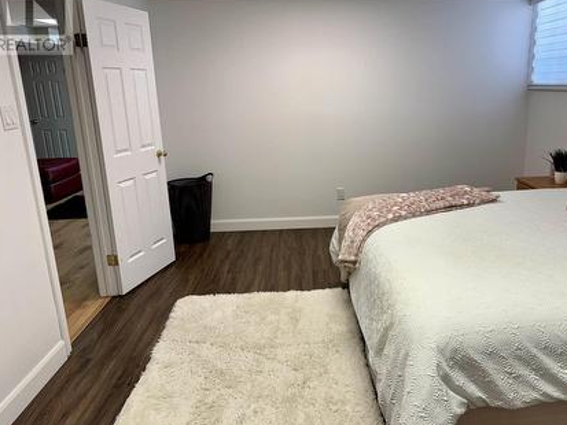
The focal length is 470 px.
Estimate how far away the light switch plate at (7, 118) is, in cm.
217.4
